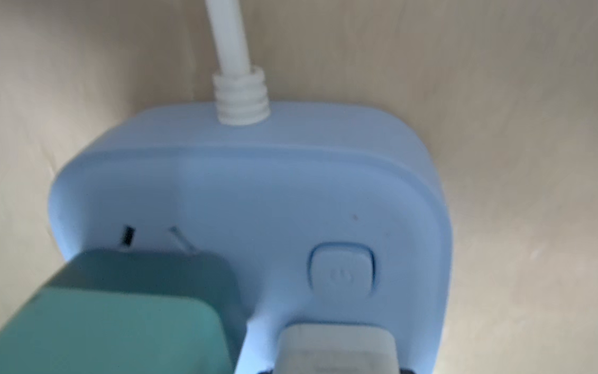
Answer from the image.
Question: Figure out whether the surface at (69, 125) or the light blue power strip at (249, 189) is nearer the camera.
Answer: light blue power strip at (249, 189)

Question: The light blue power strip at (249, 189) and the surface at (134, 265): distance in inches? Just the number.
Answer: 1.3

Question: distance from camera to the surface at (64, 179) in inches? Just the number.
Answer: 3.5

